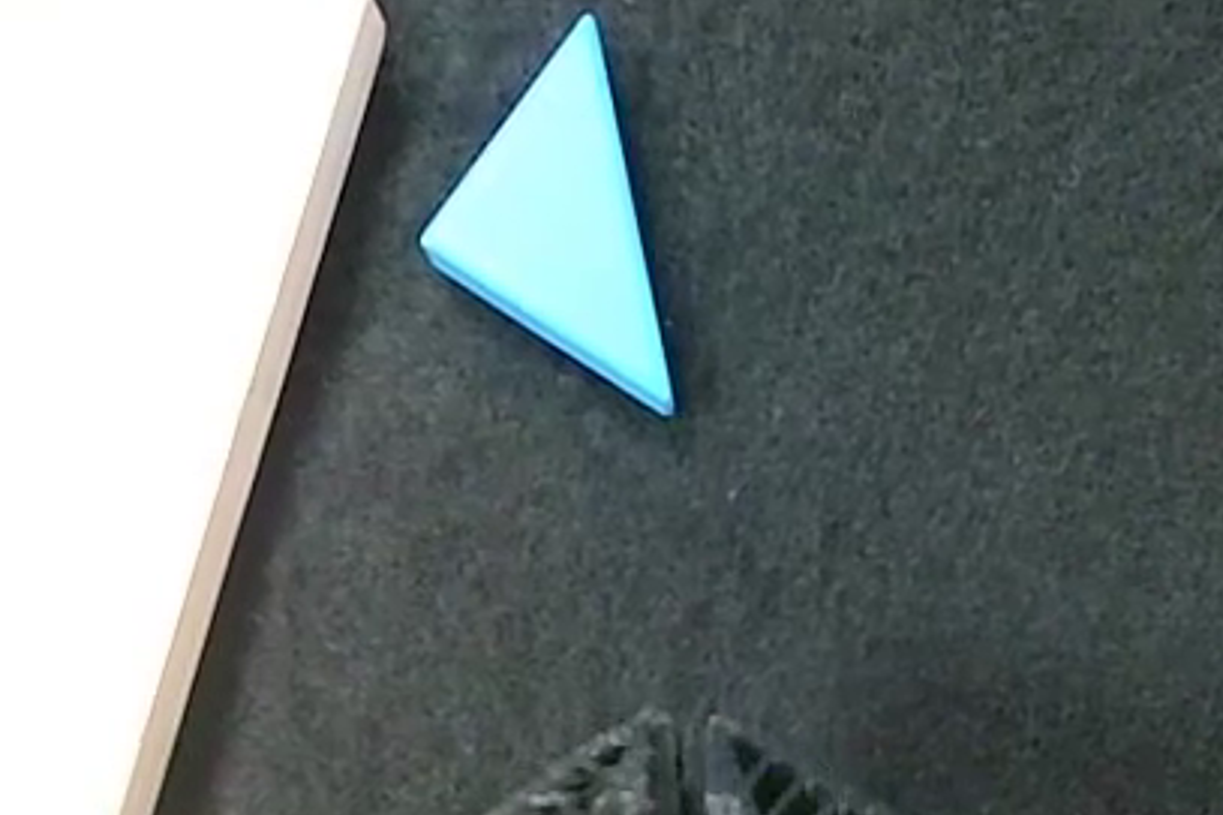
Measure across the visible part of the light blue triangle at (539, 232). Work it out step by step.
Real size ≈ 2.4 cm
Opposite edges: (426, 256), (638, 212)
Size in the image = √((638 - 426)² + (256 - 212)²) = 217 px
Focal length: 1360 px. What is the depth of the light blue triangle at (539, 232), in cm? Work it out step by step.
Depth = focal length × real size / size in the image = 1360 × 2.4 / 217 = 15.0 cm
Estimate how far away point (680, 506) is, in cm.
16.0
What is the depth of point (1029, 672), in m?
0.16
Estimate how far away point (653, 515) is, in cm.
15.9
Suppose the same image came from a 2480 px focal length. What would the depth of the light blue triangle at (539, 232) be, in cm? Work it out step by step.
Depth = focal length × real size / size in the image = 2480 × 2.4 / 217 = 27.4 cm
